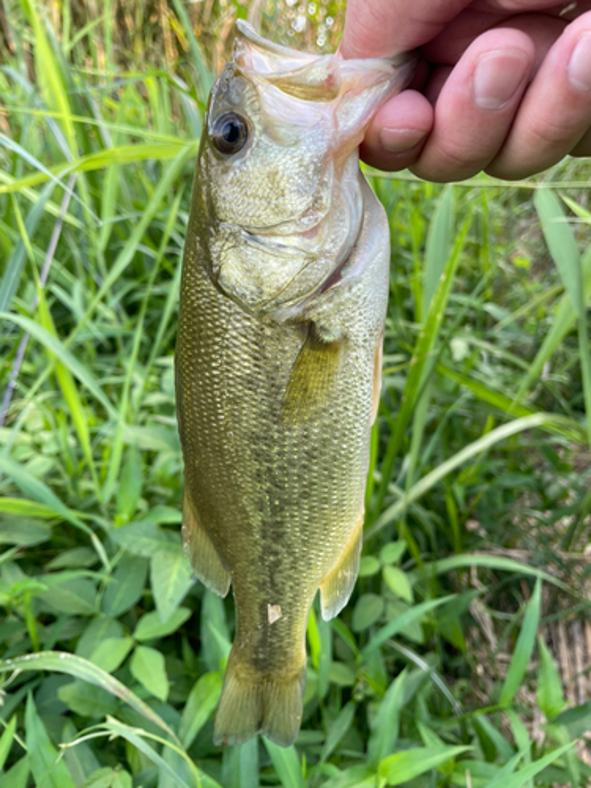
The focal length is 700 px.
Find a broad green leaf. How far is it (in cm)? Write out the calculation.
Pixel: (522, 648)
Endpoints: (506, 705), (539, 580)
Span in the image = √((539 − 506)² + (705 − 580)²) = 129 px
Physical span ≈ 5.5 cm
Depth = focal length × physical span / span in the image = 700 × 5.5 / 129 = 29.8 cm
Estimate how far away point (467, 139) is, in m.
0.257
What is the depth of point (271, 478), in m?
0.263
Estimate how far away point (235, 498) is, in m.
0.267
